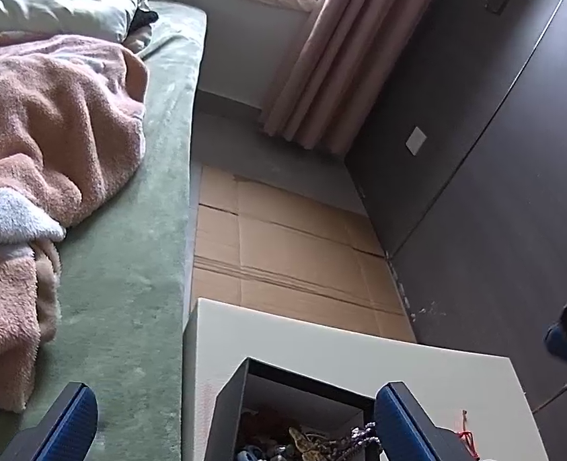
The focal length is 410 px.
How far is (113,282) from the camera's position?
321 millimetres

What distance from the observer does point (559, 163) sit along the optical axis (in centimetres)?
84.7

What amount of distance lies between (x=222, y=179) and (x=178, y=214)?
962 mm

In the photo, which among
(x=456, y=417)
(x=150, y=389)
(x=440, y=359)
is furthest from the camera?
(x=440, y=359)

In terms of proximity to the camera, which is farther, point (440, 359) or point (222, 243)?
point (222, 243)

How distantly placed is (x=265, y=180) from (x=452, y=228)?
67.5 cm

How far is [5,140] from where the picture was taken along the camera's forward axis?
29.3 cm

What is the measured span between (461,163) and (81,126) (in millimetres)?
1120

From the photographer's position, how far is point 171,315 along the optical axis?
328mm

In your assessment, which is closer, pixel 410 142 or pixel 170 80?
pixel 170 80

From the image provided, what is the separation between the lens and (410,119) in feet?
4.947

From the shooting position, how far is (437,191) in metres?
1.276

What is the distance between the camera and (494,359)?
484mm

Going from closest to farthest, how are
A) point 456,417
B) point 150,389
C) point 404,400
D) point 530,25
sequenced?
point 404,400
point 150,389
point 456,417
point 530,25

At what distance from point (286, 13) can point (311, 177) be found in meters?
0.686

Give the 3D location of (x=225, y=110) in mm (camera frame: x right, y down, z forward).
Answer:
(-242, -530, 1749)

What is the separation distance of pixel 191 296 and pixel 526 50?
117.5 cm

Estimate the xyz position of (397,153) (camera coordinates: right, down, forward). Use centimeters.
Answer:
(44.1, -29.8, 153.5)

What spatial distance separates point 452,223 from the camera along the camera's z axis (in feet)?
3.856

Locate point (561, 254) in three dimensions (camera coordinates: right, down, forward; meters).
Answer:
(0.639, 0.035, 0.792)

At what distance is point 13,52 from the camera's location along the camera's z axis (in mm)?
488

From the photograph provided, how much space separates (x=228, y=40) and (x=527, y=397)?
5.200ft

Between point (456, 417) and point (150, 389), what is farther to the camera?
point (456, 417)
